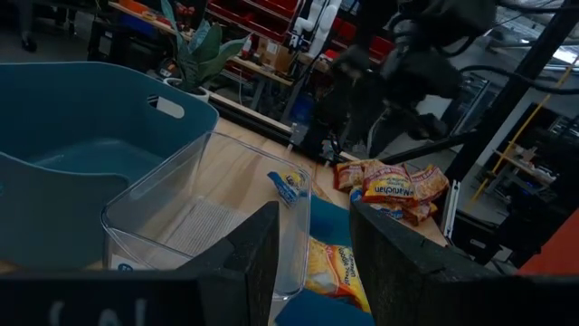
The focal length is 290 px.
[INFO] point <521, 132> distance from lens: 384 centimetres
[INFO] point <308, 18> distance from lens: 274 centimetres
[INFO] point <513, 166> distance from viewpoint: 390 centimetres
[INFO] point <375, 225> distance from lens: 8 centimetres
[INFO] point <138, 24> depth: 285 centimetres
